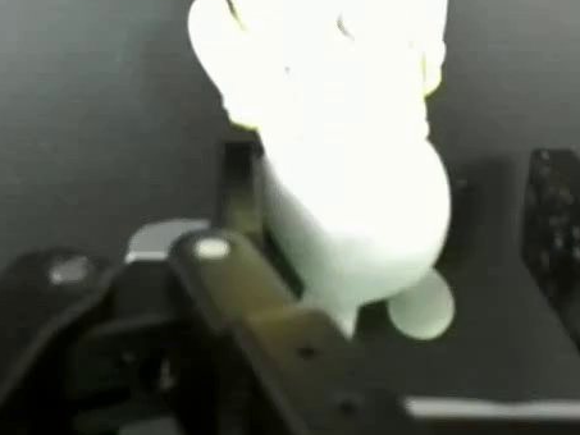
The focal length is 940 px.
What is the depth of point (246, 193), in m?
0.145
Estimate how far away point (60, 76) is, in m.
0.173
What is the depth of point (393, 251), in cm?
14.6
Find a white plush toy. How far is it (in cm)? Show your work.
Location: (315, 39)
Endpoints: (215, 84), (439, 79)
Span in pixels = √((439 - 215)² + (84 - 79)²) = 224 px
Real span ≈ 3.8 cm
Depth = focal length · real span / span in pixels = 940 · 3.8 / 224 = 15.9 cm
